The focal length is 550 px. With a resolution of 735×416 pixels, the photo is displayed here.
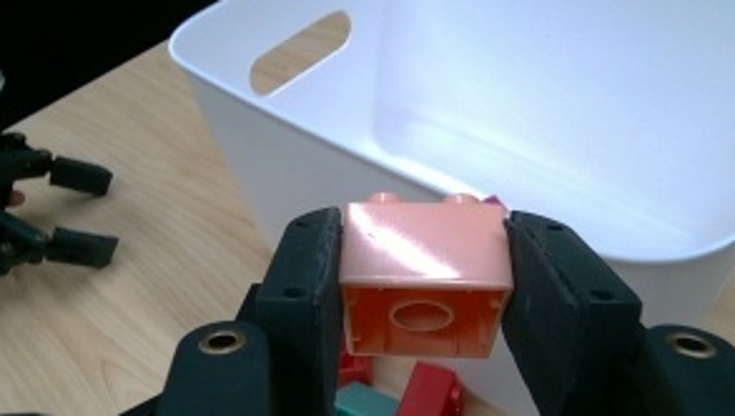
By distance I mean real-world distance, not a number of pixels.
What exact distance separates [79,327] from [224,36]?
202 mm

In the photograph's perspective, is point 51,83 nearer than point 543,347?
No

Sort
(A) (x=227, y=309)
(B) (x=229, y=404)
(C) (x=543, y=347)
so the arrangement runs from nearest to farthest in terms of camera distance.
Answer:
(B) (x=229, y=404) → (C) (x=543, y=347) → (A) (x=227, y=309)

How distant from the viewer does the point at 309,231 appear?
3.78 inches

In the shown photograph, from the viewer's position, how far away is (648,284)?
5.47 inches

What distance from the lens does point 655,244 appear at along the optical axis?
30.9cm

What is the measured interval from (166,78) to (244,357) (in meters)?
0.54

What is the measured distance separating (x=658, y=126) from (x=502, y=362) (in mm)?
169

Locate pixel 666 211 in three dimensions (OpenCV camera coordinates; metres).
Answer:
(0.175, 0.002, 0.314)

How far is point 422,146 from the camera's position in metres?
0.40

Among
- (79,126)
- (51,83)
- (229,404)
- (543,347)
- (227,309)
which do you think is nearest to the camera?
(229,404)

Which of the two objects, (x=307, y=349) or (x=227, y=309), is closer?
(x=307, y=349)

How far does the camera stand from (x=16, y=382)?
320 mm

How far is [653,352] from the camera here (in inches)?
2.63

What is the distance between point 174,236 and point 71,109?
0.24 m

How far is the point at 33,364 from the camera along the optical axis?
0.33m

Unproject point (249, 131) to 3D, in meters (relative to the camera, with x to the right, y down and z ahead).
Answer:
(-0.050, -0.033, 0.237)

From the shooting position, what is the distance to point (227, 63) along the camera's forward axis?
300 millimetres

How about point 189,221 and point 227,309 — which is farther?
point 189,221

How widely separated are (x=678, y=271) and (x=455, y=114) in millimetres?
273

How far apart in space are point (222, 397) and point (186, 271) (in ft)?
1.04

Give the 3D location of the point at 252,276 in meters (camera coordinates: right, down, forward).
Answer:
(-0.073, 0.044, 0.348)

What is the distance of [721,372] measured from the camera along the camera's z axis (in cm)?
6.2
